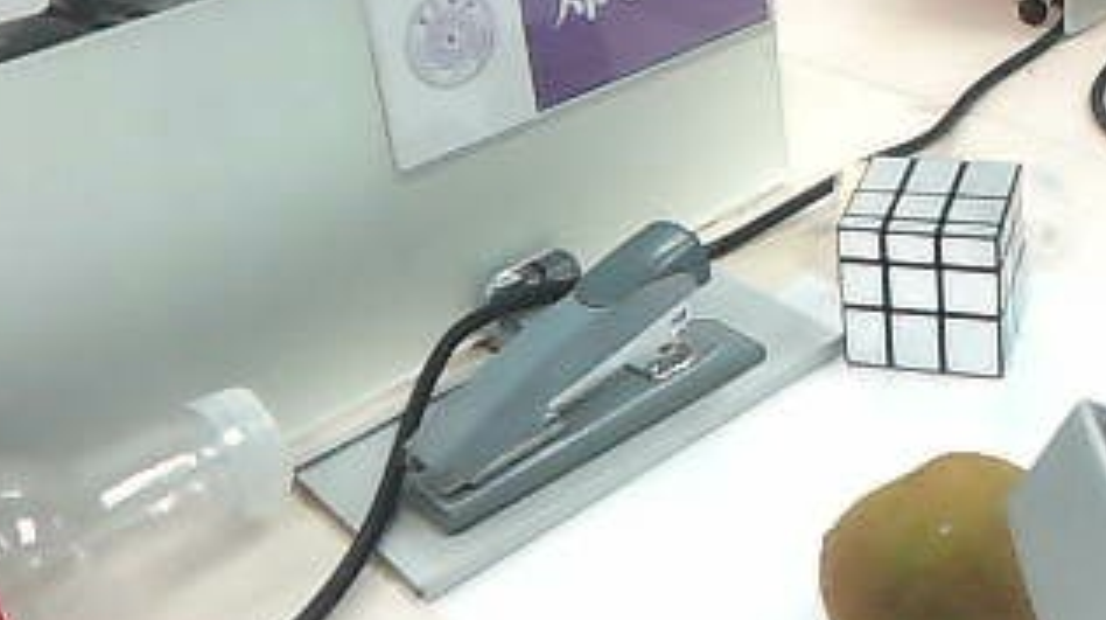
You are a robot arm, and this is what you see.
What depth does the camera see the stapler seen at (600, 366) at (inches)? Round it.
21 inches
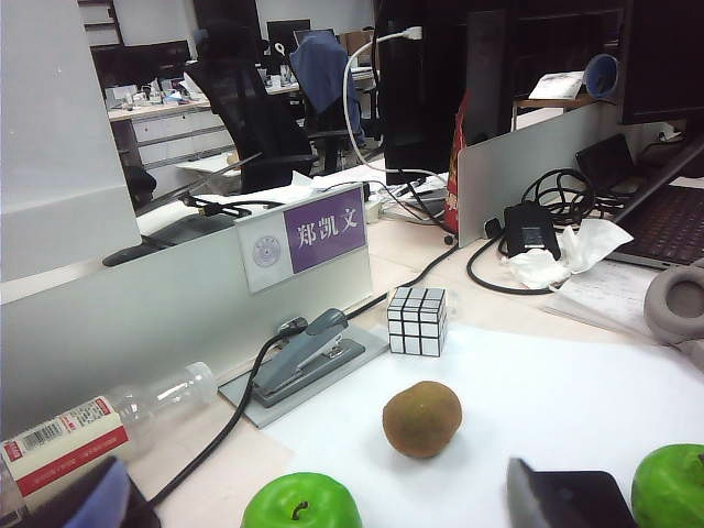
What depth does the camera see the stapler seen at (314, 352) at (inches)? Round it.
21 inches
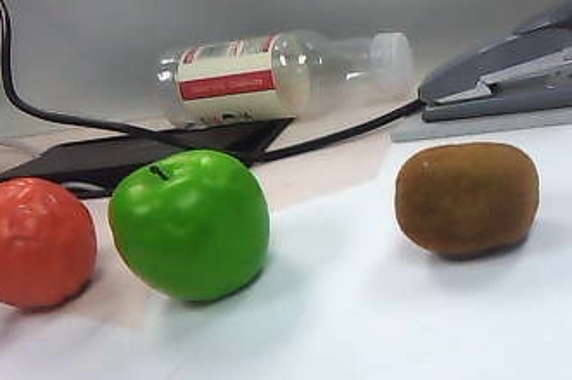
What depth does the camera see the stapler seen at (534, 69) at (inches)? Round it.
19 inches
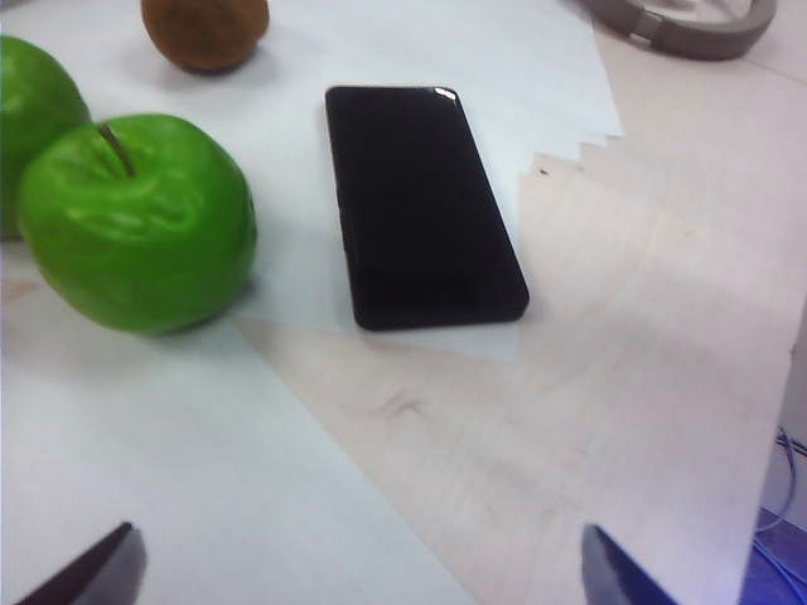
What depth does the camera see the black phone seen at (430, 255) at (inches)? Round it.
10 inches
